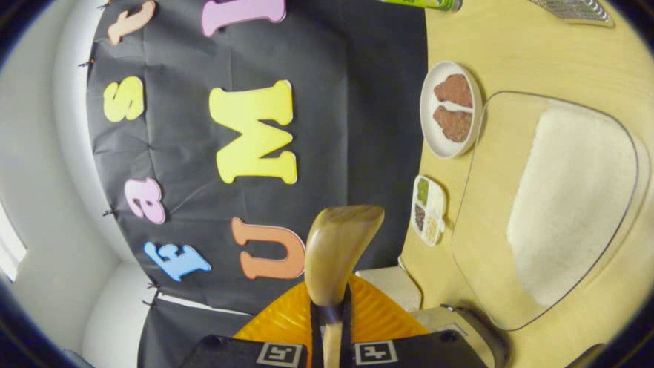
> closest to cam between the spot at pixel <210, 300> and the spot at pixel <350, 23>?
Going with the spot at pixel <350, 23>.
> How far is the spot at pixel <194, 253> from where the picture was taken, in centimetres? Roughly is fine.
88 cm, roughly.
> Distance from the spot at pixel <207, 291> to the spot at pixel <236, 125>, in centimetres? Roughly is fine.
It's about 89 cm.
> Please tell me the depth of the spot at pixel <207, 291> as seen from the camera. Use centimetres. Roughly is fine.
Somewhere near 95 cm.
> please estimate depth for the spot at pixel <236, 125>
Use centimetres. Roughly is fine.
The spot at pixel <236, 125> sits about 70 cm away.
